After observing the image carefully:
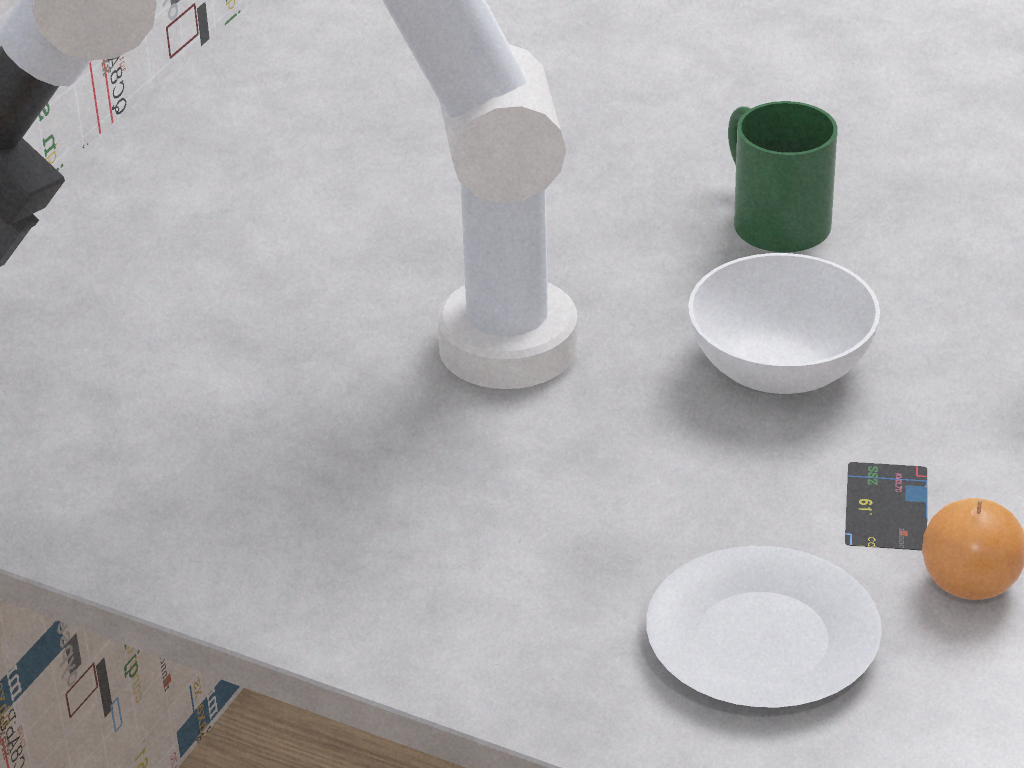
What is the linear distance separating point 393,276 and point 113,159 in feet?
0.95

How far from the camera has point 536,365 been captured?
6.020 feet

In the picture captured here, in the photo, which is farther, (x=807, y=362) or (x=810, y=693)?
(x=807, y=362)

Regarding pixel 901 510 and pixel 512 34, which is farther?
pixel 512 34

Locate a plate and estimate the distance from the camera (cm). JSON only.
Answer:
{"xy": [763, 626], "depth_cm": 164.3}

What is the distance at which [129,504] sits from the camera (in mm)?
1759

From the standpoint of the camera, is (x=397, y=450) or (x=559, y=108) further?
(x=559, y=108)

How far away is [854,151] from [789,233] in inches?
6.07

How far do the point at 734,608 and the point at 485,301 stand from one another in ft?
1.01

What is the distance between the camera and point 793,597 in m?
1.66

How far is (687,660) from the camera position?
5.283 ft

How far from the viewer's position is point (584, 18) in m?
2.26

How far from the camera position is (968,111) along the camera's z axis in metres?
2.12

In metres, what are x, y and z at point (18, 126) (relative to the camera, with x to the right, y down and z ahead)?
(-0.323, -0.169, 1.689)

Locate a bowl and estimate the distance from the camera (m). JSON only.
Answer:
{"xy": [783, 321], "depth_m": 1.889}

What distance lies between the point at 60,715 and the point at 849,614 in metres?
0.94

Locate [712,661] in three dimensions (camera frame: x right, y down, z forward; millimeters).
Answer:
(126, 174, 1619)

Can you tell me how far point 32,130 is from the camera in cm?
204.0

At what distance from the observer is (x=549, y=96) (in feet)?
5.75
